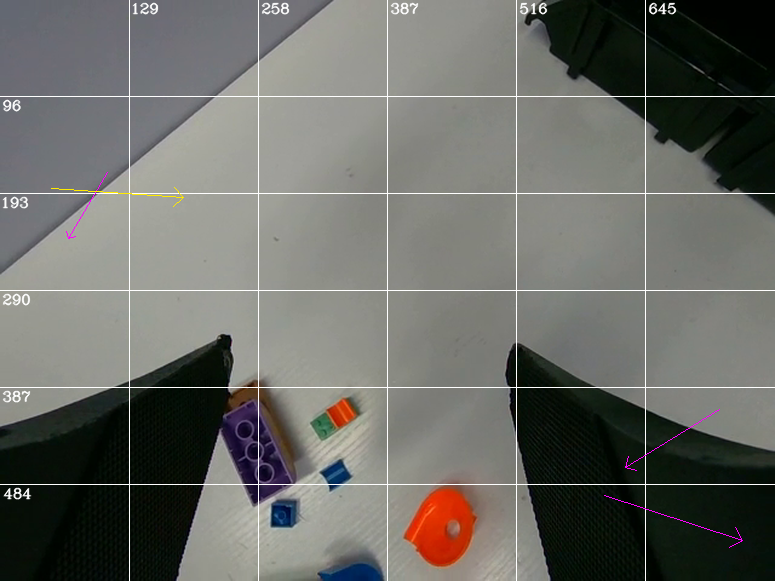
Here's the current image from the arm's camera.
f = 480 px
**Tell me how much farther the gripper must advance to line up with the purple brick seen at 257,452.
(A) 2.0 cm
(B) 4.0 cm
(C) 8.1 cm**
(B)

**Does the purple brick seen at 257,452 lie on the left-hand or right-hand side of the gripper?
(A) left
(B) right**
(A)

